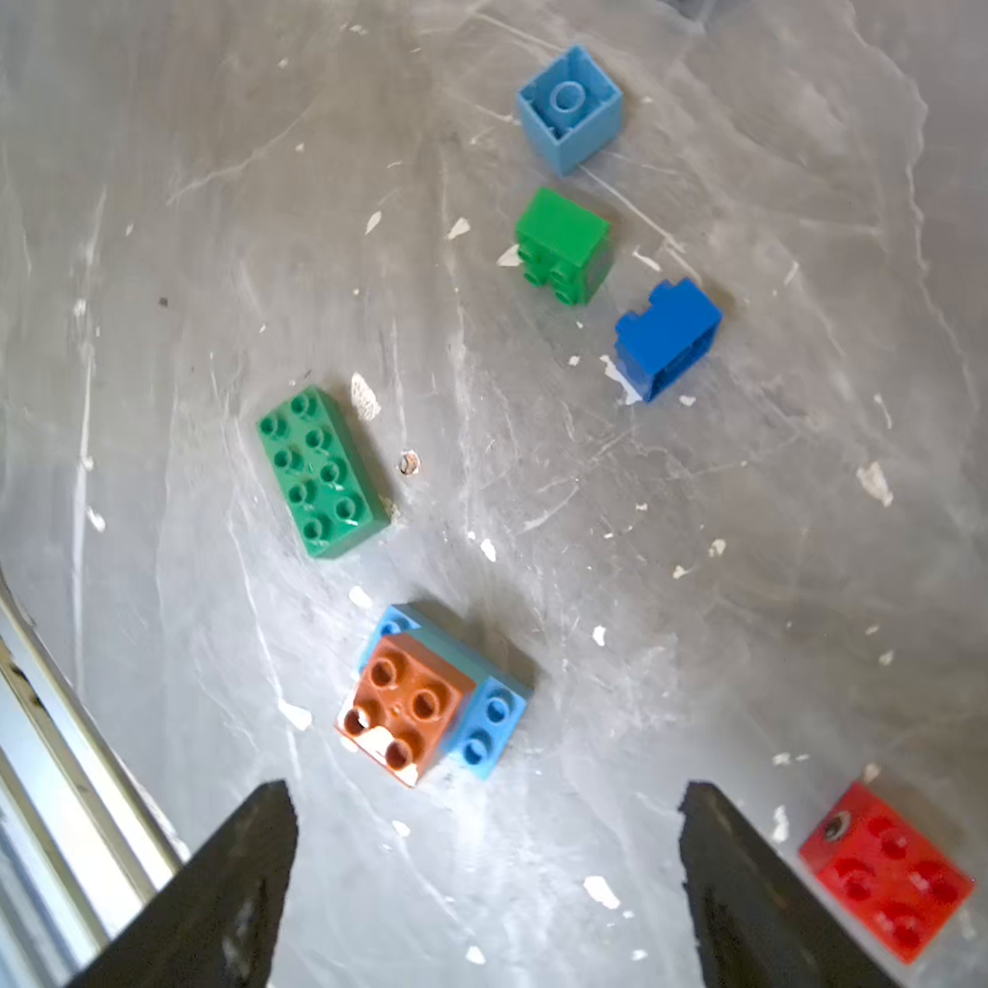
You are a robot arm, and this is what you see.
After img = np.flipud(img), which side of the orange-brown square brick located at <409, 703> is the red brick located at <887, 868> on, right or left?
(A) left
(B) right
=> (B) right
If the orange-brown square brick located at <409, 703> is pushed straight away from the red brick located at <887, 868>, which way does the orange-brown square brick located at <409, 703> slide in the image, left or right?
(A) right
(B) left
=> (B) left
